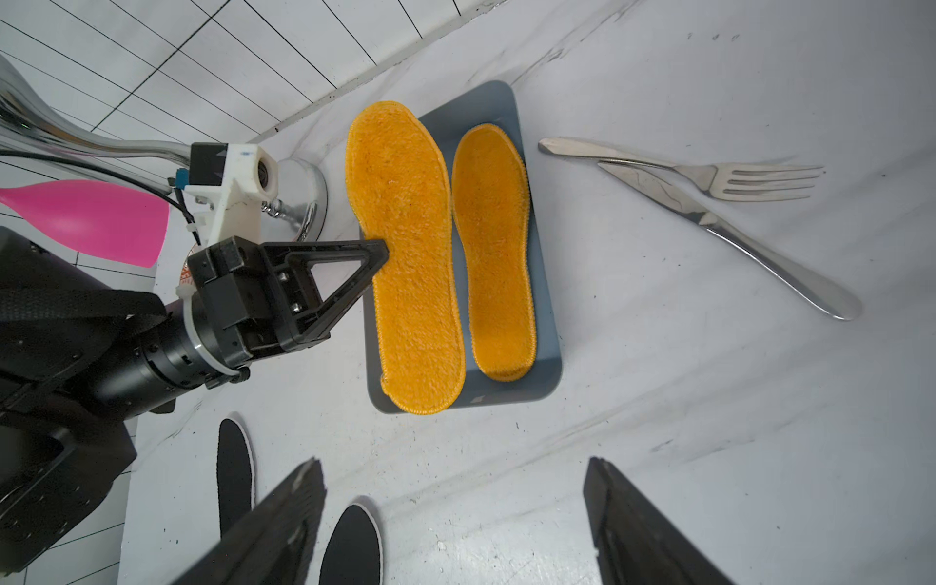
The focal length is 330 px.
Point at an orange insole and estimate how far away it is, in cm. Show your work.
Pixel: (489, 171)
Edge pixels: (485, 124), (506, 381)
Apparent size = sqrt((506 - 485)^2 + (381 - 124)^2) = 258 px
Physical size: about 23.8 cm
Distance from the camera = focal length * physical size / apparent size = 330 * 23.8 / 258 = 30.4 cm
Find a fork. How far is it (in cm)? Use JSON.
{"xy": [732, 181], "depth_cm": 23.9}
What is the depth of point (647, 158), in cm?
26.8
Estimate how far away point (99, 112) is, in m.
0.531
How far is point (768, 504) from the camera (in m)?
0.207
